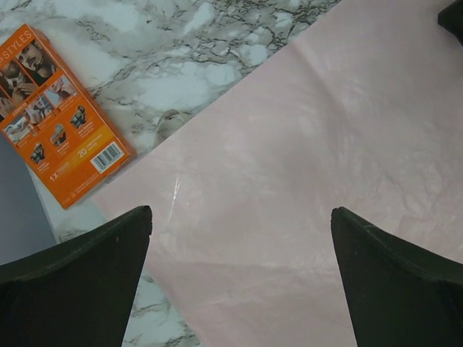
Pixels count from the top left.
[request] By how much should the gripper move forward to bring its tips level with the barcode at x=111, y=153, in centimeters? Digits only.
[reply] 15.4
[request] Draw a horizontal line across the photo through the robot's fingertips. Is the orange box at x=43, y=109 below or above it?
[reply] above
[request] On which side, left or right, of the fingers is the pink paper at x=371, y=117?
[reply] right
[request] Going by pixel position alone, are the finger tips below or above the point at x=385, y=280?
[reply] above
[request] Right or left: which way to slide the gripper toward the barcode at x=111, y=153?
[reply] left
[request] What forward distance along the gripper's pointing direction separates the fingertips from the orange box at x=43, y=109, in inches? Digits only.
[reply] 7.4
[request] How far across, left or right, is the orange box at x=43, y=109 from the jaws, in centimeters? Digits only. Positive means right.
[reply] -21.7
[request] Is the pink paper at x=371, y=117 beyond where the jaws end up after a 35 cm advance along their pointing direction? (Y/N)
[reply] N
